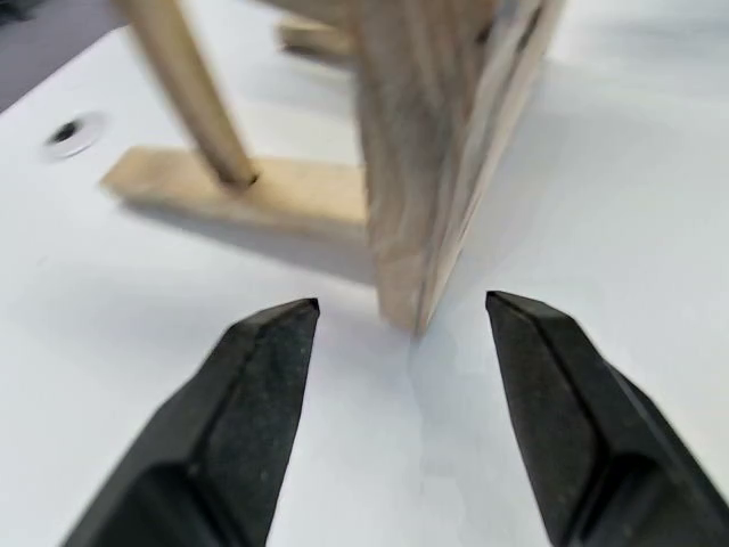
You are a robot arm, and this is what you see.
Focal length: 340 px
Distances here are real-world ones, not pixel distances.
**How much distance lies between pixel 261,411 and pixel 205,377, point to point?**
It's about 13mm.

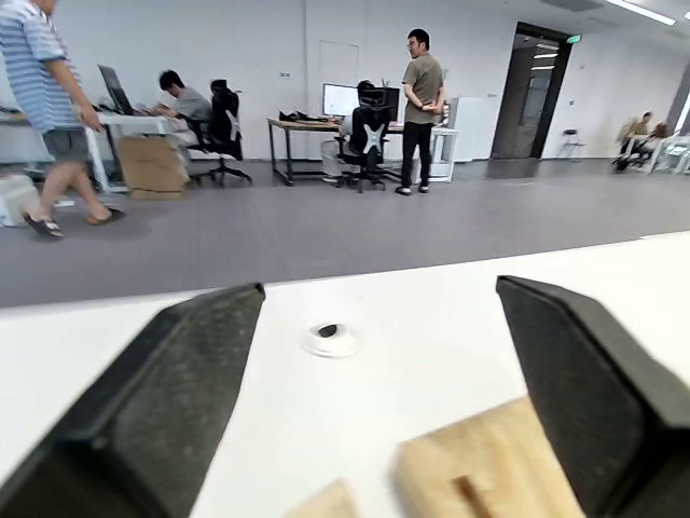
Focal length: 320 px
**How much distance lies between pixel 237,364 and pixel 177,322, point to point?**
It's about 24mm.

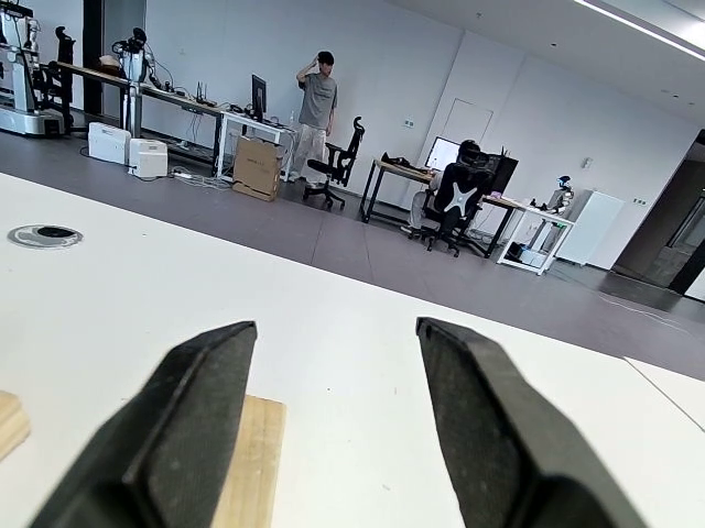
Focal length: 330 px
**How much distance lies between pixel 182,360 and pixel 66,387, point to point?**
It's about 169mm.

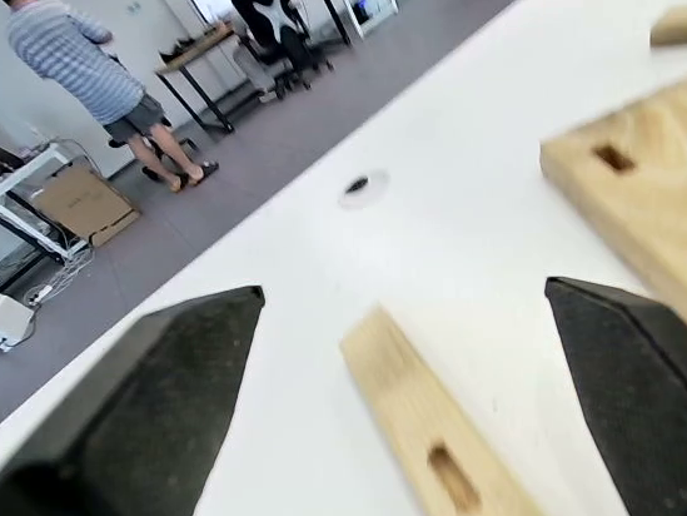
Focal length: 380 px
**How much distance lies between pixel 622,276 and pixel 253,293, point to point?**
It's about 199mm.

